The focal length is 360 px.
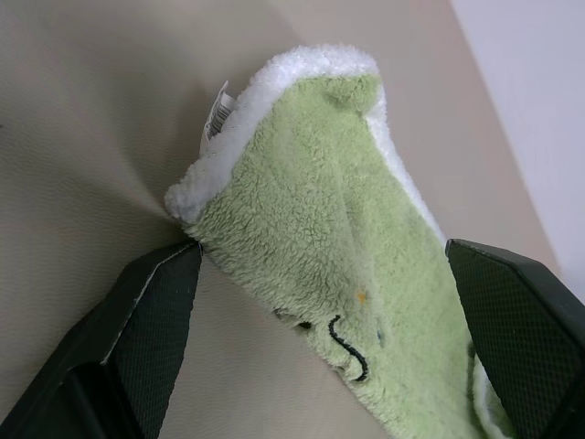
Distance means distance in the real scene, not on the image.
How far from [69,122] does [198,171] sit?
32mm

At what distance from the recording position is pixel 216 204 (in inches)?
3.30

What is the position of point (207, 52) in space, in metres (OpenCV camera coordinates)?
(-0.027, -0.053, 0.114)

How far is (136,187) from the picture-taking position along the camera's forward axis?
0.089 meters

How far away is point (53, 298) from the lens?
0.246 ft

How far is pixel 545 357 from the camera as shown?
0.062m

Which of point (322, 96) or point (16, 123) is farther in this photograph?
point (322, 96)

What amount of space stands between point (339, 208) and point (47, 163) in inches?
3.13

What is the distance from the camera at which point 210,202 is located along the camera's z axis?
8.3cm

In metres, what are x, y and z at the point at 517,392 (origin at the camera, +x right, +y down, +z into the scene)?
(0.043, 0.033, 0.069)

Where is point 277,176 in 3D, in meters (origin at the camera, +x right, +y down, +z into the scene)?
(-0.004, -0.012, 0.097)

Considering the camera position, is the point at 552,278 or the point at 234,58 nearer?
the point at 552,278

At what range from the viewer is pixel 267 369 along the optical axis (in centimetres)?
11.0

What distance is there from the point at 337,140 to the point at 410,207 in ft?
0.234

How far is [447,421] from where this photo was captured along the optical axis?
0.585ft

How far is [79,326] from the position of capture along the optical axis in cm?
6.1

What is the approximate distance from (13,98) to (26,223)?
27 mm

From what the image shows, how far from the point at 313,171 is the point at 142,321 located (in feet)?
0.213

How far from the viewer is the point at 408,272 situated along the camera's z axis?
0.176m

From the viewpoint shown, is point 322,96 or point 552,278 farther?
point 322,96

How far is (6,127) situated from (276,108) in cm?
6.1
